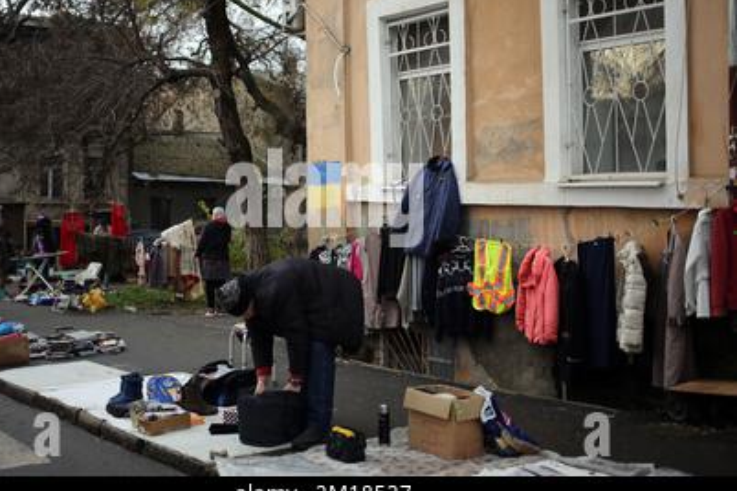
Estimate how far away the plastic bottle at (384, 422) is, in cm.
684.0
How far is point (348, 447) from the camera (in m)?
6.38
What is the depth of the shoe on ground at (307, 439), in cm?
681.6
